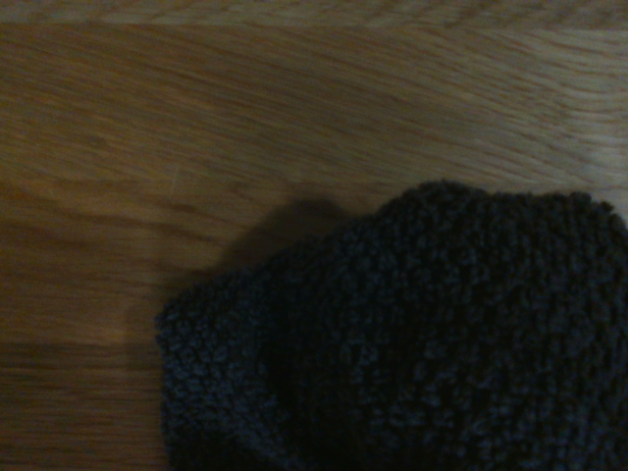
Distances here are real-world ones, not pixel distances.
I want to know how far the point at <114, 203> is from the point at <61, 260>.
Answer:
22 millimetres
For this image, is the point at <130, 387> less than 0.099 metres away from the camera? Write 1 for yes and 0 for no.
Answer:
0
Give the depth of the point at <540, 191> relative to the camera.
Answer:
180 millimetres
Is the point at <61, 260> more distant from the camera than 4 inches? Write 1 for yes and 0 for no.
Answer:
1
